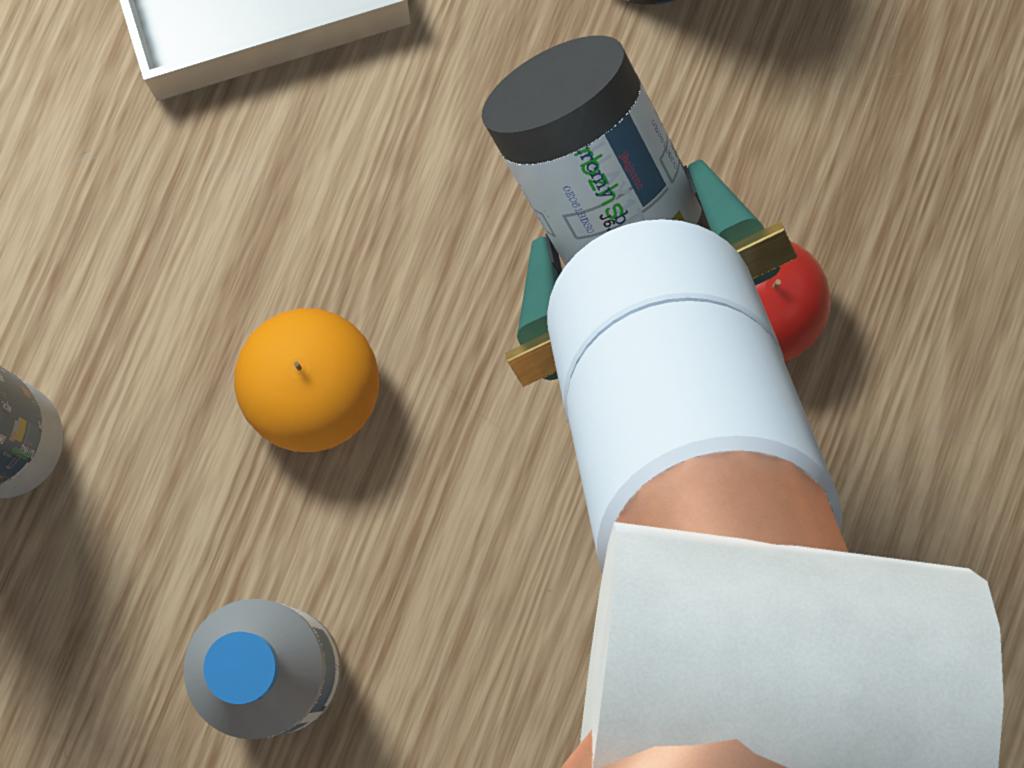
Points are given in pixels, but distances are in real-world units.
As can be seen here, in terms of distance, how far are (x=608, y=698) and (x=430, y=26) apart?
22.27 inches

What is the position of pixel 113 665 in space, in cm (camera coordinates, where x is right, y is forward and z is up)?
(-19.6, 85.1, -13.9)

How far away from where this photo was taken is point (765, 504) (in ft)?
1.55

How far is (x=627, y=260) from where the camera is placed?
578 millimetres

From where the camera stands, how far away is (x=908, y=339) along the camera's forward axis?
88.0 cm

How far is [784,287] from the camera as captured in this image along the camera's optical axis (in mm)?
825

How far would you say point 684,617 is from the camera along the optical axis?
419 millimetres

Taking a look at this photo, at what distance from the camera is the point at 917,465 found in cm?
86.9

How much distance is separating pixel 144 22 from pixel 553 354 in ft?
1.34

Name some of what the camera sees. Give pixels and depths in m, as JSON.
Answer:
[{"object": "bottle", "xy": [261, 669], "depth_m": 0.722}]

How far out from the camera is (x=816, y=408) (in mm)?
873

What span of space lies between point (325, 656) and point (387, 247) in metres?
0.22

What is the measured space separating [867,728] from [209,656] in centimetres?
37.8

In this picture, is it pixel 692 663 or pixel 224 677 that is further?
pixel 224 677

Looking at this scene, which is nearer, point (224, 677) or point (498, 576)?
point (224, 677)

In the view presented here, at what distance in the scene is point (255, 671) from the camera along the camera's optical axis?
2.367ft

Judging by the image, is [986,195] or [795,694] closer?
[795,694]

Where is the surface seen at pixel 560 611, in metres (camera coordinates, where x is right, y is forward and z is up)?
(0.024, 0.856, -0.113)
